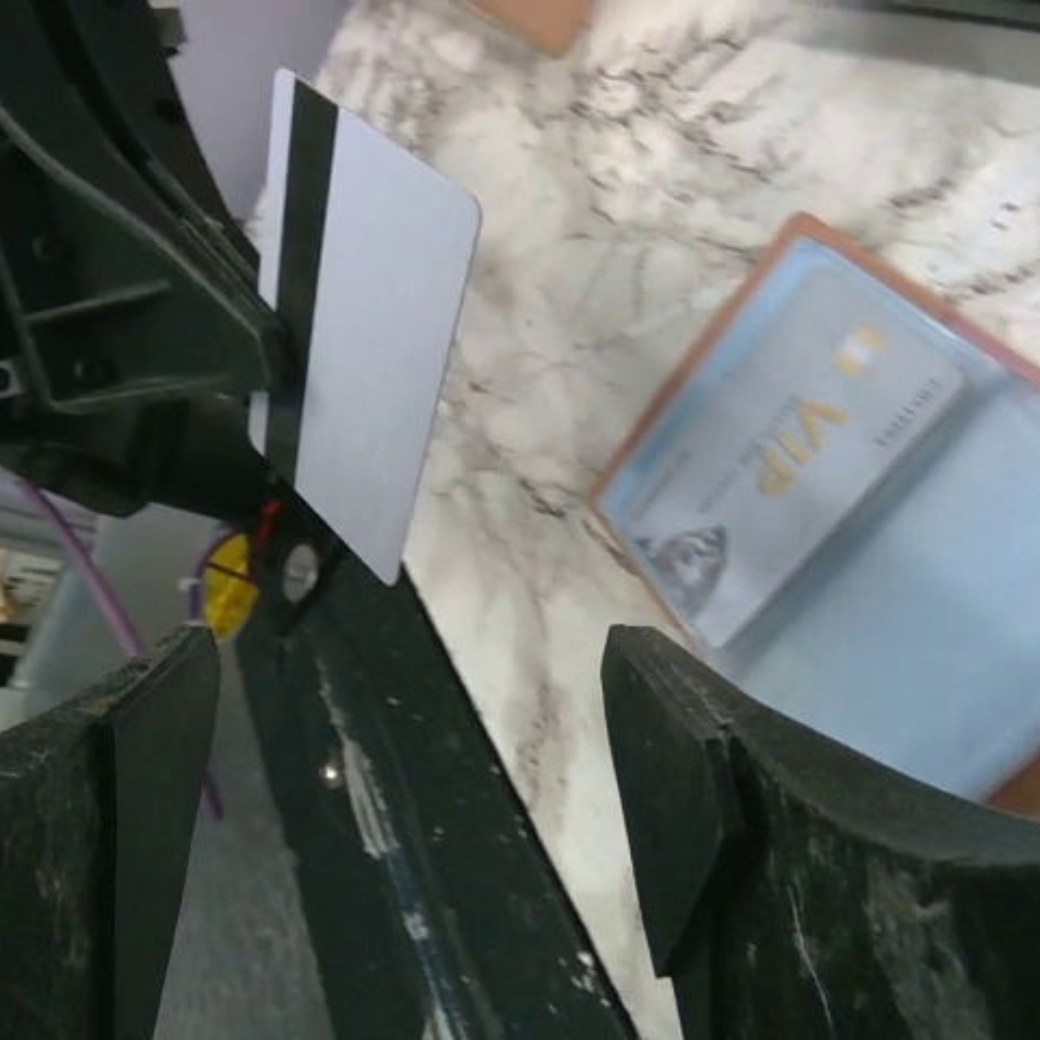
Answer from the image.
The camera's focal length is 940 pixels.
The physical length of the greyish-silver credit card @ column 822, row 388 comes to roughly 9.0 cm.
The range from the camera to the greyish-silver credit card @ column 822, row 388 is 22.6 cm.
